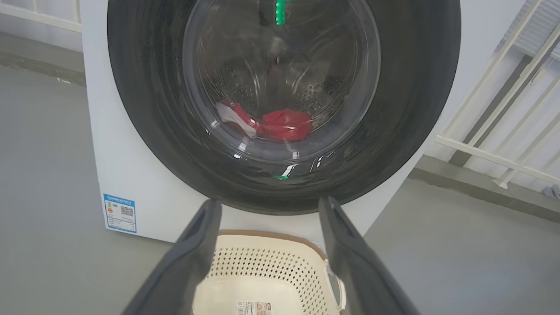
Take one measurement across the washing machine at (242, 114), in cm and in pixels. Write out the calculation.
Actual span ≈ 62.3 cm
Edges: (90, 114), (450, 114)
Span in the image = 450 − 90 = 360 px
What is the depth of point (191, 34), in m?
0.375
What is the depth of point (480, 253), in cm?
101.6
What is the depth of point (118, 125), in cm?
43.7
